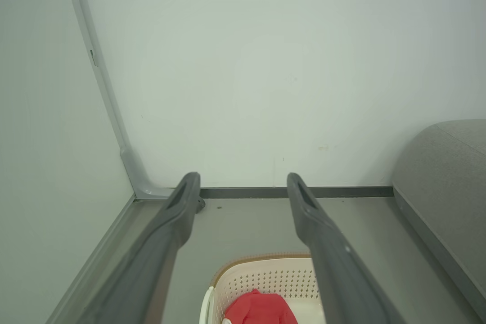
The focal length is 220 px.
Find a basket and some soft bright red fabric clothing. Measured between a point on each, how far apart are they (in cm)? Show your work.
Basket: at (277, 273), depth ≈ 49.6 cm
Soft bright red fabric clothing: at (257, 308), depth ≈ 46.8 cm
Offset across the image ≈ 8.0 cm
Depth offset = 49.6 − 46.8 = 2.8 cm
Total distance = √(offset across the image² + depth offset²) = √(8.0² + 2.8²) = 8.5 cm
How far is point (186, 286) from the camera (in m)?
0.56
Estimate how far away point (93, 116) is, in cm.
55.2
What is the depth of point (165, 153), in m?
0.73
